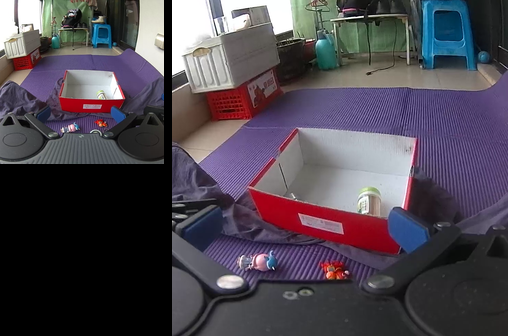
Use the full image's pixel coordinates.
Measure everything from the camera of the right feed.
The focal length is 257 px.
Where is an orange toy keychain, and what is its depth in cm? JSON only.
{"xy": [335, 271], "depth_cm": 38.2}
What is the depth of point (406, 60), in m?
1.450
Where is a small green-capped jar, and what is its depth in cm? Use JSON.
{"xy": [369, 200], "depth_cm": 45.3}
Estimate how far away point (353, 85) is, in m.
1.249
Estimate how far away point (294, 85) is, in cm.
139.3
